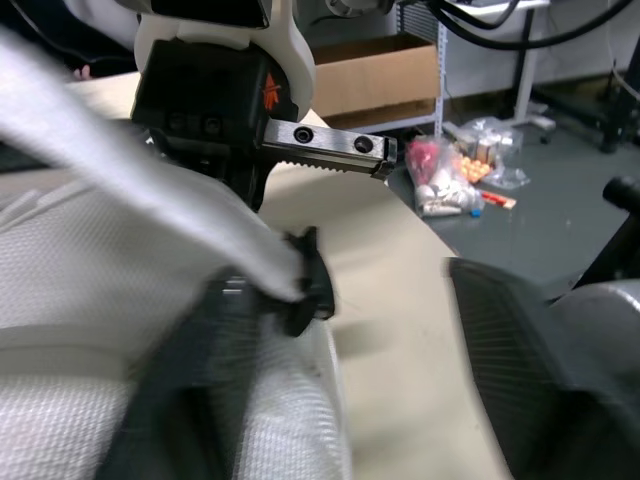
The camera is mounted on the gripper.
(1) Verify: the surface at (166, 280) has smaller depth from the camera than the surface at (611, 331). (Y/N)
Solution: Y.
(2) Estimate how far from the lens the surface at (127, 296) is. Use centimeters.
Solution: Roughly 9.2 cm.
(3) What's the z-distance of the surface at (472, 199) from the camera? Use centimeters.
Solution: Roughly 133.4 cm.
(4) Estimate the distance from the camera to the surface at (239, 108). Use centimeters.
Solution: Roughly 11.6 cm.
